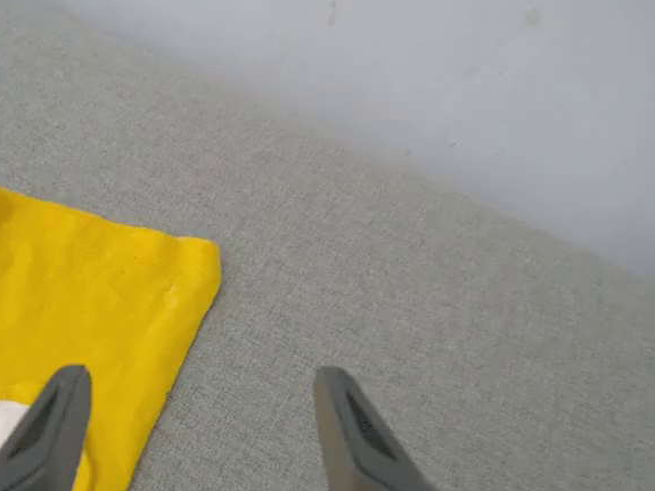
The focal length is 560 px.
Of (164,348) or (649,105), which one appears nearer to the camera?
(164,348)

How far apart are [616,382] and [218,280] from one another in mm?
198

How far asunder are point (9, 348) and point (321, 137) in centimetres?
22.1

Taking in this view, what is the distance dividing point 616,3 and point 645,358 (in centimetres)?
19.5

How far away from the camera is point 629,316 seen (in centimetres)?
32.8

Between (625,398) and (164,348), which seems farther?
(625,398)

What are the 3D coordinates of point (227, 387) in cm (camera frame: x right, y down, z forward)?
(-4.2, 6.1, 23.4)

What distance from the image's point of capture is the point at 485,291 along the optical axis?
1.017 ft

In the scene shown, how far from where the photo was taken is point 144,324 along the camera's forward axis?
0.778 ft

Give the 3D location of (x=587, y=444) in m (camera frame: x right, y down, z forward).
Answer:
(0.113, 0.089, 0.268)

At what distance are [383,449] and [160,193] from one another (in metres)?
0.234

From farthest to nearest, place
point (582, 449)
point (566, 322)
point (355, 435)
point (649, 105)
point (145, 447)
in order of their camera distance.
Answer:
point (649, 105) > point (566, 322) > point (582, 449) > point (145, 447) > point (355, 435)

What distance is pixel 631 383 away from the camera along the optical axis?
0.299 metres

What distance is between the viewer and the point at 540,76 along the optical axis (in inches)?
15.97

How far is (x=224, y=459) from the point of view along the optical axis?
0.707 ft

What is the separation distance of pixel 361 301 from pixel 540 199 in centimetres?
24.2

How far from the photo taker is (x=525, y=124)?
0.433 m

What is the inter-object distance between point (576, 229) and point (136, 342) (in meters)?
0.366

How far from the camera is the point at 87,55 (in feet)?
1.159

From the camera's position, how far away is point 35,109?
310mm

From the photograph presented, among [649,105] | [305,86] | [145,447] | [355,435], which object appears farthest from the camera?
[305,86]

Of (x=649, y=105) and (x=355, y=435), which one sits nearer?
(x=355, y=435)

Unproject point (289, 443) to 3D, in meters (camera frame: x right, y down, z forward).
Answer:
(-0.015, 0.082, 0.228)
